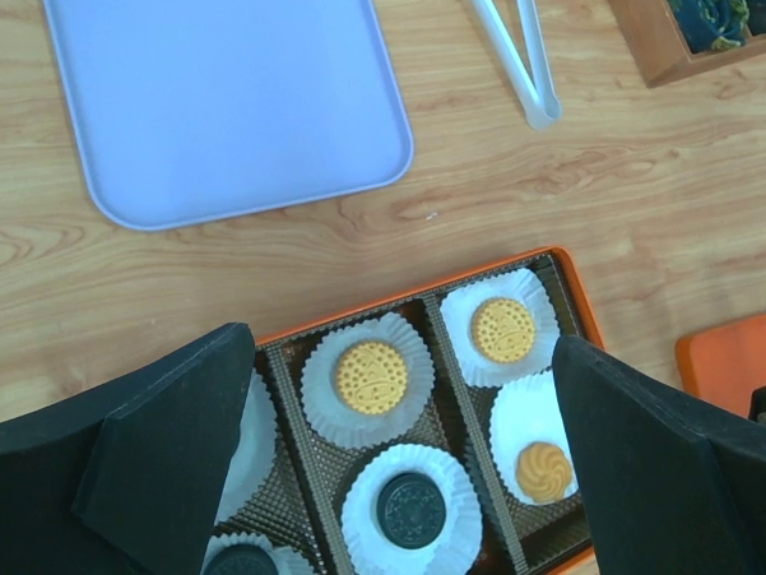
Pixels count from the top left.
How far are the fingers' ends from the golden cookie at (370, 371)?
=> About 8.8in
